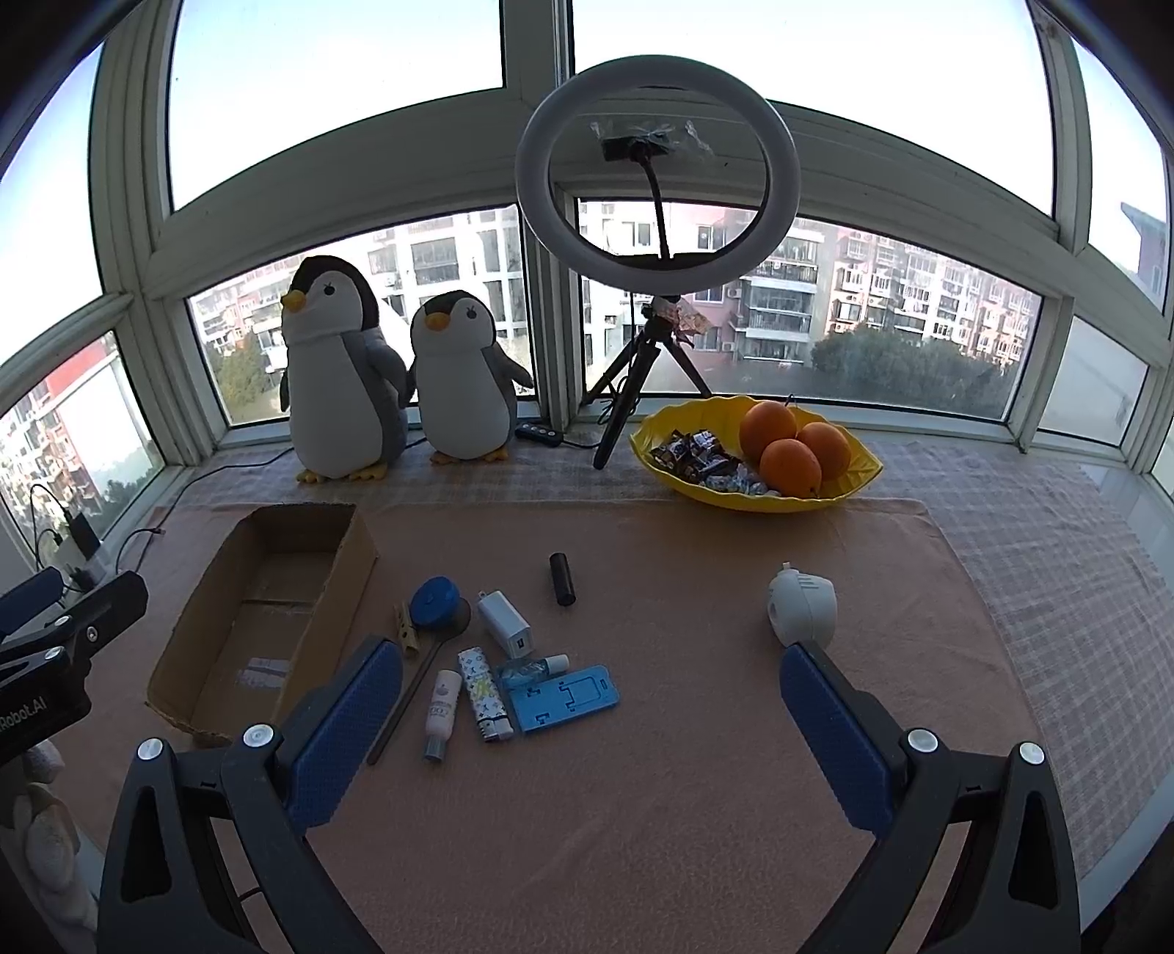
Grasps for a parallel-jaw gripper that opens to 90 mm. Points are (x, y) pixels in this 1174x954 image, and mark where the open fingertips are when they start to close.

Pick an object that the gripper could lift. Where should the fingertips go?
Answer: [[542, 586], [581, 579]]

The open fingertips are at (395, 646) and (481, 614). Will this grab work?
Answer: No

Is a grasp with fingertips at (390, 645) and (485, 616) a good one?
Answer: No

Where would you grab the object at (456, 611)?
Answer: [[390, 644], [480, 602]]

